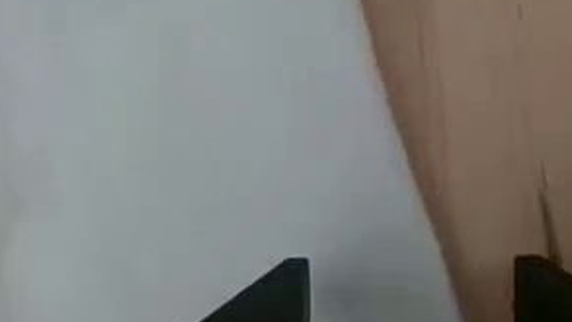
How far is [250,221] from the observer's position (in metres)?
0.127

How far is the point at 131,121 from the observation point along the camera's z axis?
0.464 ft

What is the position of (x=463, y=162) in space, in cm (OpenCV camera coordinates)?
(3.2, 0.0, 11.1)

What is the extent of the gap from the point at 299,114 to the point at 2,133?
7.5cm

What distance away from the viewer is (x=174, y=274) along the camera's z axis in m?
0.132

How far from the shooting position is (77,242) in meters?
0.143

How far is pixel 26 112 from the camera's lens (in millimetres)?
154

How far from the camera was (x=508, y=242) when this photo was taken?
0.106 meters

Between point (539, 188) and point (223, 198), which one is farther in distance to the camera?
point (223, 198)

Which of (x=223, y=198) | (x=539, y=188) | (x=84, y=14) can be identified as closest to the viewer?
(x=539, y=188)

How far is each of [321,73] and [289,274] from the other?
0.148 ft

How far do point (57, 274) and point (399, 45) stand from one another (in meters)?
0.089

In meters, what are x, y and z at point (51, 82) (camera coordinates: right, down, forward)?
(-0.053, -0.018, 0.152)

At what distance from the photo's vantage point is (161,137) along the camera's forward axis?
138 millimetres

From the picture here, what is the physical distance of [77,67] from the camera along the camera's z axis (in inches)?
5.88

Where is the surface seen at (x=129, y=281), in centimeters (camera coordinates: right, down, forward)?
(-3.2, 2.5, 13.6)

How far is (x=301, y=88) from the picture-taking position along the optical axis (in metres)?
0.126

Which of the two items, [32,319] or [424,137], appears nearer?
[424,137]

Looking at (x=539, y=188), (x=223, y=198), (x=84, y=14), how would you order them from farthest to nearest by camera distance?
(x=84, y=14) > (x=223, y=198) > (x=539, y=188)

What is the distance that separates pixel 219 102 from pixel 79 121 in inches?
1.39

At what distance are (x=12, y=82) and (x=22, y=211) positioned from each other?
0.031m

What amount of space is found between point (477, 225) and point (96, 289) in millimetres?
81

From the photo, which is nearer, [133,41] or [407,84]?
[407,84]
